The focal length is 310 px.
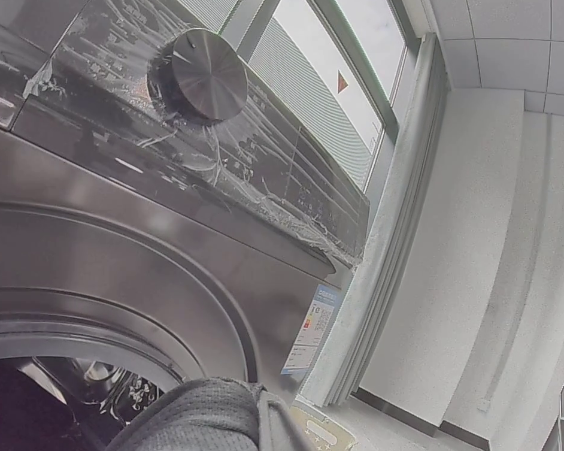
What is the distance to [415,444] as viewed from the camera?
1666mm

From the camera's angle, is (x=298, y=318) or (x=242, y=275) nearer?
(x=242, y=275)

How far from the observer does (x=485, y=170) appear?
2.272 metres

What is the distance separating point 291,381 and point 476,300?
7.251 feet

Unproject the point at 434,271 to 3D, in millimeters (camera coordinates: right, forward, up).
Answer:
(1160, 2247, -341)

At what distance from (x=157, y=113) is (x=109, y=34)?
0.050 meters

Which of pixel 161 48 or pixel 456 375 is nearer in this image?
pixel 161 48

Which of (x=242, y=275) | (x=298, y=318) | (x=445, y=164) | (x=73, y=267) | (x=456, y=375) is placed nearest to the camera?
(x=73, y=267)

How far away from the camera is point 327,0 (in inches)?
54.61

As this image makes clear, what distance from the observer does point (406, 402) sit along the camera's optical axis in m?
2.035

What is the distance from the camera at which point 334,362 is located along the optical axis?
180.2 cm

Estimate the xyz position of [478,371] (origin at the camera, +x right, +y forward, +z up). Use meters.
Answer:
(1.501, 2.025, -1.072)

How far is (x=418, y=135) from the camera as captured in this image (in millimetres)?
2066

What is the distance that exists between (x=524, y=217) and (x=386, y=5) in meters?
1.872

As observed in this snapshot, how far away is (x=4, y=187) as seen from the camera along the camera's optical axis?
112 mm

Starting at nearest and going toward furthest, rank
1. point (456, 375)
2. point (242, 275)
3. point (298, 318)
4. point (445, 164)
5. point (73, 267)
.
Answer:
point (73, 267) → point (242, 275) → point (298, 318) → point (456, 375) → point (445, 164)

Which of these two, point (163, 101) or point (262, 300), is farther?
point (262, 300)

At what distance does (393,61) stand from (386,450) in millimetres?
2584

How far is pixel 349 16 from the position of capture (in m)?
1.606

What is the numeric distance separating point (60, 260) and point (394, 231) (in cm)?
203.0

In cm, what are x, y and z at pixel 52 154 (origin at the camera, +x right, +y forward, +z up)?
(-11.1, 12.6, 3.6)

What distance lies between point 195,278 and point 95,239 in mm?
80

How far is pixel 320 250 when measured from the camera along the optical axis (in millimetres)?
325
